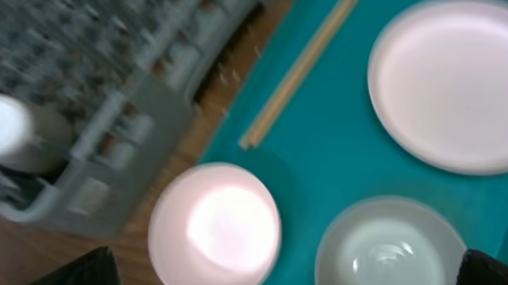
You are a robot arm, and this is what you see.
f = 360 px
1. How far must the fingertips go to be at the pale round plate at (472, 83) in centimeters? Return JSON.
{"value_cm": 33.2}
